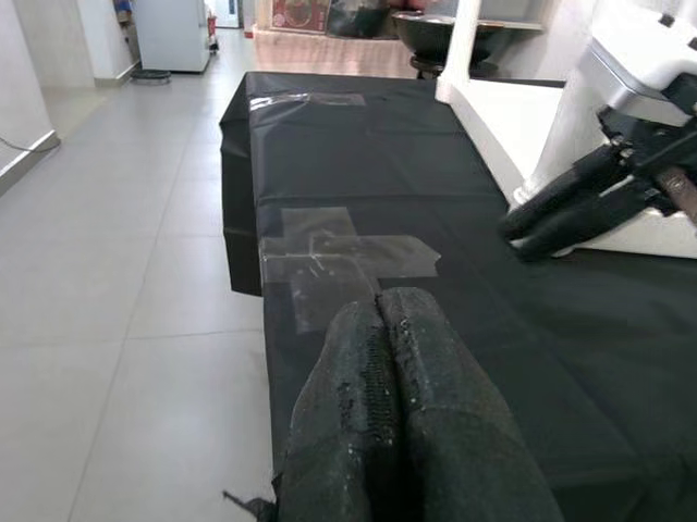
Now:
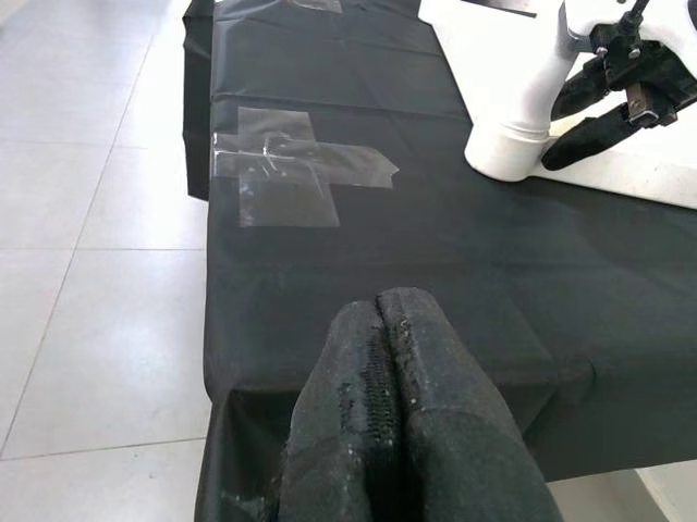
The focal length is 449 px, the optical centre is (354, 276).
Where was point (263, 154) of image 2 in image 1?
[309, 255]
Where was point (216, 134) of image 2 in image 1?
[263, 239]
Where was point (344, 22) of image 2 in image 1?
[369, 114]
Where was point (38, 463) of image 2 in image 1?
out of view
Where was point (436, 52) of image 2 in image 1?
[458, 130]
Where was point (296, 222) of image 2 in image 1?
hidden
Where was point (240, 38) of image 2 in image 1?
[276, 141]
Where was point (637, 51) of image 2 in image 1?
[667, 130]
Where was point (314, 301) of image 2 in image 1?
hidden
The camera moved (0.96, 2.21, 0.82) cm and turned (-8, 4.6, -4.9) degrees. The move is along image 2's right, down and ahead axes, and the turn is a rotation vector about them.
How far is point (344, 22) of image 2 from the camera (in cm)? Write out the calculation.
In image 1: (369, 114)
Lens distortion: too large to triangulate
Depth by eye ≈ 58.7 cm
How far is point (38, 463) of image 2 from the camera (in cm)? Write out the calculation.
In image 1: out of view, so can't triangulate
Depth by eye ≈ 75.6 cm
